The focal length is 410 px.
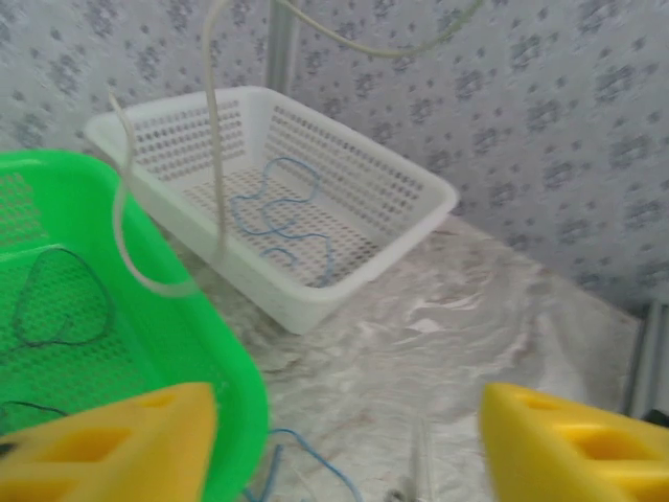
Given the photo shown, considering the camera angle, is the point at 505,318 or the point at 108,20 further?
the point at 108,20

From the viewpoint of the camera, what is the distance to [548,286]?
21.28 inches

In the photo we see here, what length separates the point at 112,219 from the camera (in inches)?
14.04

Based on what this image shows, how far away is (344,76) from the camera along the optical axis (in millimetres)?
725

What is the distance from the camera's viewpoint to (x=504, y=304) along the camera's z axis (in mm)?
496

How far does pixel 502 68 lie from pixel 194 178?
448 mm

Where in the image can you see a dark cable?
(63,303)

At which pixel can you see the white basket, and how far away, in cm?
(418, 188), 48.7 cm

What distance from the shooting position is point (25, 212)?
0.393m

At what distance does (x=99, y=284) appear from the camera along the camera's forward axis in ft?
1.305

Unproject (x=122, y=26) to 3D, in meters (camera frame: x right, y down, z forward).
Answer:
(-0.290, -0.301, 0.543)

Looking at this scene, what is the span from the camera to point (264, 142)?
1.985 ft

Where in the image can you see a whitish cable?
(212, 126)

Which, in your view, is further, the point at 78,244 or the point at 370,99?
the point at 370,99

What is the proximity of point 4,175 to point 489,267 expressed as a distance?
21.40 inches

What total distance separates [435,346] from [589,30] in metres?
0.422

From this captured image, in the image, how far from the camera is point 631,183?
52.7 cm

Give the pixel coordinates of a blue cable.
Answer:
(269, 213)

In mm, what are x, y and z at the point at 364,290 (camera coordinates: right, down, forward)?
(28, 44, 470)

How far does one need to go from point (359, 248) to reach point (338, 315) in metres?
0.110

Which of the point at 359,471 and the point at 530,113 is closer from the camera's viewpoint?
the point at 359,471
